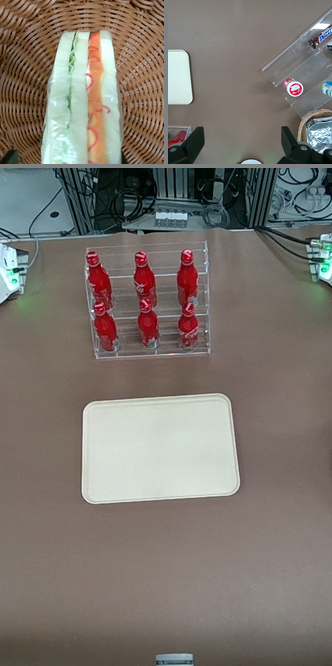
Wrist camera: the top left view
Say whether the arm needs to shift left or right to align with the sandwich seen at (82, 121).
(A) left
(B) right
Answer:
B
